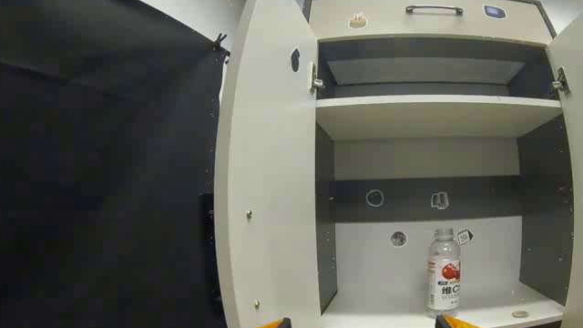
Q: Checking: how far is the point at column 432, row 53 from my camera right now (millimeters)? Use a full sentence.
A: The point at column 432, row 53 sits 501 millimeters from the camera.
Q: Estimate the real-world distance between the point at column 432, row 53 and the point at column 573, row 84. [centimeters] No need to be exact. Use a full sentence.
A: Taking depth into account, the point at column 432, row 53 and the point at column 573, row 84 are 28 centimeters apart.
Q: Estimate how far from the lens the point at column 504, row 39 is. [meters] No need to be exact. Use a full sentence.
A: The camera is separated from the point at column 504, row 39 by 0.39 meters.
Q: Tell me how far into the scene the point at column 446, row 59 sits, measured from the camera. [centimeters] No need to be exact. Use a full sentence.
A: The depth of the point at column 446, row 59 is 52 centimeters.
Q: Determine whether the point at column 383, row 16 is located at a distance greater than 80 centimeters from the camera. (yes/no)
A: no
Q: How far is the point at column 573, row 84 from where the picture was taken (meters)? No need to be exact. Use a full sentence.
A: The distance from the camera to the point at column 573, row 84 is 0.30 meters.
